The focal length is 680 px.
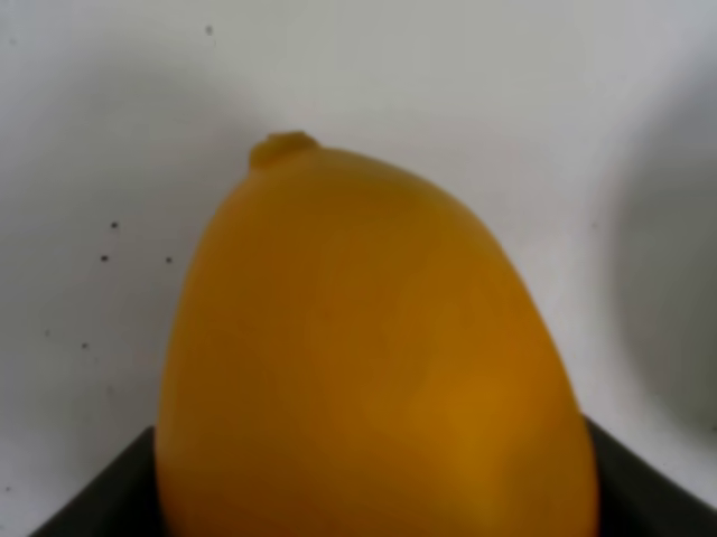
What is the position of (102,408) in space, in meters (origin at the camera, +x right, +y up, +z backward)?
(-0.051, -0.029, -0.136)

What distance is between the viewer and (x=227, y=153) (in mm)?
130

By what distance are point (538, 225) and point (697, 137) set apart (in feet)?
0.120

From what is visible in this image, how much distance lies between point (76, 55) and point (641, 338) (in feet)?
0.412

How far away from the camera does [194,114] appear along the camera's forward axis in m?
0.128

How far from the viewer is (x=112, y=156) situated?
127mm

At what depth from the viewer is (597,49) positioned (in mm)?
135

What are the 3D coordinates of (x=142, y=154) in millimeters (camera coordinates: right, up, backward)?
(-40, 21, -128)

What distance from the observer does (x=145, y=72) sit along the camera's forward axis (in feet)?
0.413

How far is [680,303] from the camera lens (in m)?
0.146

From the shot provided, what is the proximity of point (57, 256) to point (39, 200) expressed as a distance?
11 mm

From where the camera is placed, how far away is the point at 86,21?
124 mm

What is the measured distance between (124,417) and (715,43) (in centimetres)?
14.0

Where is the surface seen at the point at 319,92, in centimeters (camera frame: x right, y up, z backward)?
(-0.7, 3.3, -13.1)

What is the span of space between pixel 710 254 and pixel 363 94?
0.262 feet

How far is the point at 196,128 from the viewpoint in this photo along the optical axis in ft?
0.421

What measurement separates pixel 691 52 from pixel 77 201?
123mm

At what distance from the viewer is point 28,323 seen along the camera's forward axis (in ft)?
0.435
